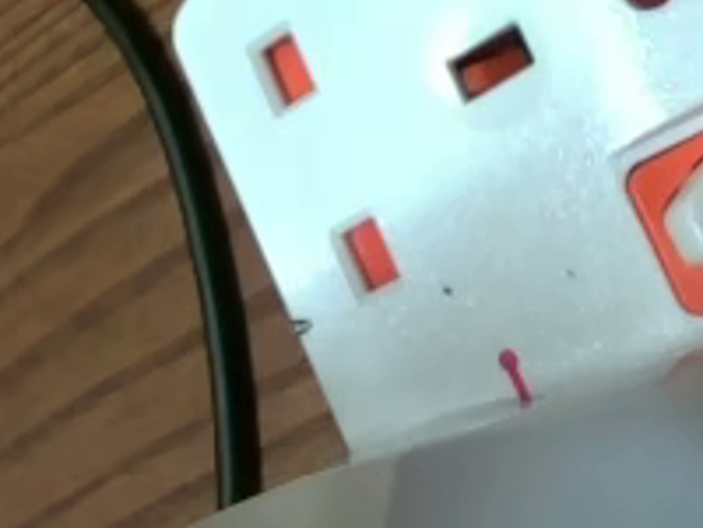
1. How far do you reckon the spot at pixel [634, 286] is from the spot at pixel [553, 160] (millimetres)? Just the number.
14
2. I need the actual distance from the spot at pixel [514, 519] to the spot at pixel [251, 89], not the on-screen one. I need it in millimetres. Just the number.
63
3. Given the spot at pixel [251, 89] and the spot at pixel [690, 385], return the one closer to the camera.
spot at pixel [690, 385]
